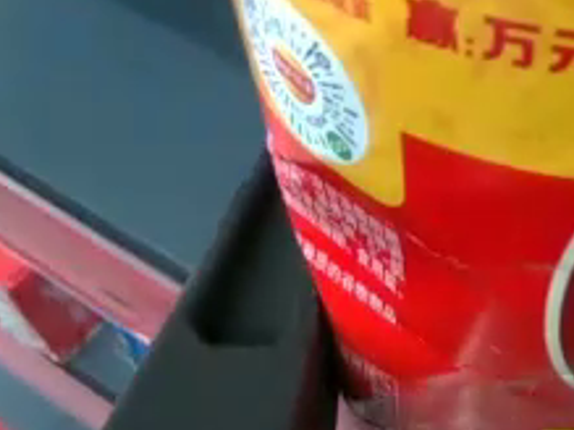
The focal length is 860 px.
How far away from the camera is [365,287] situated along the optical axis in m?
0.08

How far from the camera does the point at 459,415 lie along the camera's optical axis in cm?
8.4

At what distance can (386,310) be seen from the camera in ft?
0.25

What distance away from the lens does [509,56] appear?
1.94 inches

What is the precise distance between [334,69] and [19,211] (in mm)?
467

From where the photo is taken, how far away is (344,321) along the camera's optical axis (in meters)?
0.08

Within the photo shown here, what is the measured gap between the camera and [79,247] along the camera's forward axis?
0.48 m

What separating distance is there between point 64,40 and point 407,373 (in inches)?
20.37

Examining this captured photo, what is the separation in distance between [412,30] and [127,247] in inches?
16.64

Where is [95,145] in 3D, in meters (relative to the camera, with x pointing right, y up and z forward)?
(-0.104, 0.041, 0.507)

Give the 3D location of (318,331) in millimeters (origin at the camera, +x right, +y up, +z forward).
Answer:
(3, -11, 88)

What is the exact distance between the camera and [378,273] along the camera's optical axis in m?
0.07

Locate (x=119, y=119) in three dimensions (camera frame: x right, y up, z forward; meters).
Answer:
(-0.093, 0.057, 0.516)

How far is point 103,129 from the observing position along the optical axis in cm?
51.4

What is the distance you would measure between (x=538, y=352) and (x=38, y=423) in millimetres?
1333

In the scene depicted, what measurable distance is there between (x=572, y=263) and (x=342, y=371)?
3.8 cm

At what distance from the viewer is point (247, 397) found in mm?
81
